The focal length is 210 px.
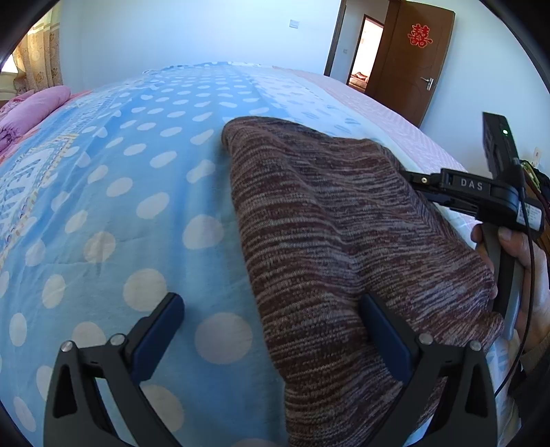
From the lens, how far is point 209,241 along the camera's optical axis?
126mm

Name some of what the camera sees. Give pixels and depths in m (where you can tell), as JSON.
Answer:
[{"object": "brown door", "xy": [413, 62]}, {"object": "blue polka-dot sheet", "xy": [120, 206], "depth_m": 0.137}, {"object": "brown-and-grey knit garment", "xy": [326, 223], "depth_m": 0.106}]

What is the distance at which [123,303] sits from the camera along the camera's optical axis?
0.305 feet

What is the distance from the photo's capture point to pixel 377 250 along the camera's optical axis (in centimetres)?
11.8

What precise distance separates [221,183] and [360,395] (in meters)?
0.167

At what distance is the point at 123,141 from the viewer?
0.200 m

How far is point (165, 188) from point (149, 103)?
292mm

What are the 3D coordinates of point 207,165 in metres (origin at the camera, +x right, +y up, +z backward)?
(-0.055, 0.062, -0.175)

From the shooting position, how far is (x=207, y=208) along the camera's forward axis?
0.471 feet

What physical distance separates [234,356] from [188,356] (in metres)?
0.023

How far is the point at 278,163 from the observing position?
119 millimetres

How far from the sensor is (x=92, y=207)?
13.2 cm

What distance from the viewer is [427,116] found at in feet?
4.402

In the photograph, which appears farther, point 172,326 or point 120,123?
point 120,123

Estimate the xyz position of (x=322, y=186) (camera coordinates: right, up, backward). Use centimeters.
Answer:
(3.6, 3.2, -13.5)

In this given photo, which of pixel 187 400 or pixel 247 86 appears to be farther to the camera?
pixel 247 86

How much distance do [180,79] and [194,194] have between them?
0.547m

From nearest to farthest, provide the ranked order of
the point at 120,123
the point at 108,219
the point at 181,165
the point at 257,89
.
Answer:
the point at 108,219 → the point at 181,165 → the point at 120,123 → the point at 257,89
